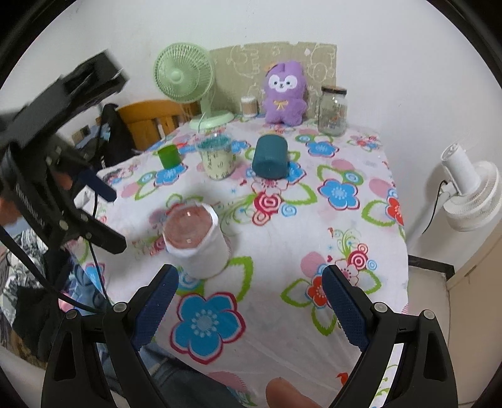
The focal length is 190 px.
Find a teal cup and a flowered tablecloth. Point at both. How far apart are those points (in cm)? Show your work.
Teal cup: pixel (270, 157), depth ≈ 33.1 cm
Flowered tablecloth: pixel (281, 238), depth ≈ 26.7 cm
Gap in the image plane ≈ 13.6 cm
Depth gap = 33.1 − 26.7 = 6.4 cm
Total distance = √(gap in the image plane² + depth gap²) = √(13.6² + 6.4²) = 15.0 cm
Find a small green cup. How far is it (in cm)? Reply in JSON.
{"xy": [169, 157], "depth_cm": 42.6}
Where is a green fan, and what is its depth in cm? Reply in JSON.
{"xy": [185, 78], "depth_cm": 45.6}
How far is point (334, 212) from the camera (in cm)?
29.0
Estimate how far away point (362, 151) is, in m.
0.42
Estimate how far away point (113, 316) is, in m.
0.06
